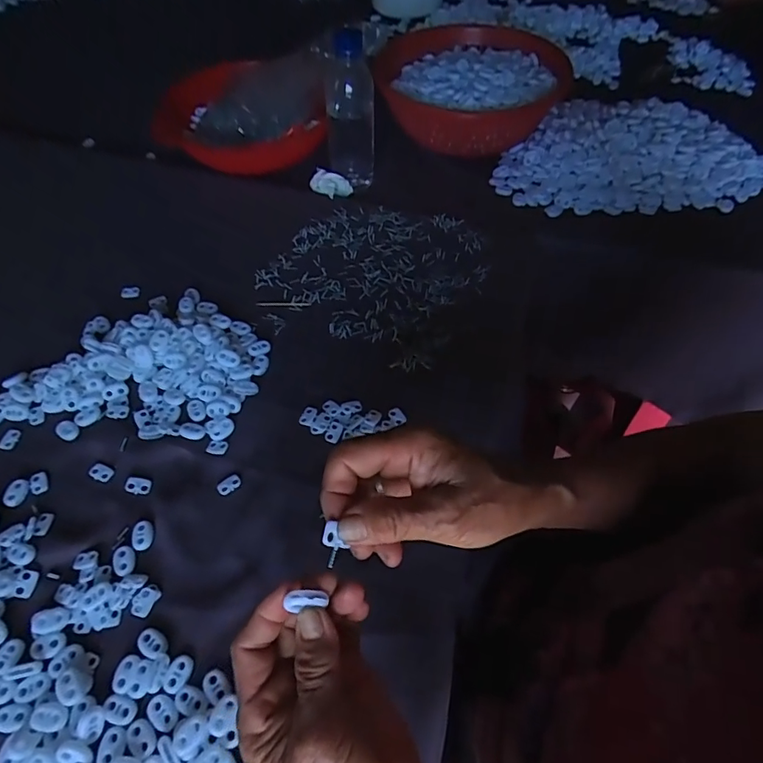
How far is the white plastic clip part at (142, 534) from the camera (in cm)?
37.3
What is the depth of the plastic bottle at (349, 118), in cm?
58.0
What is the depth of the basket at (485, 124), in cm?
66.6
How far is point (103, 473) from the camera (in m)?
0.40
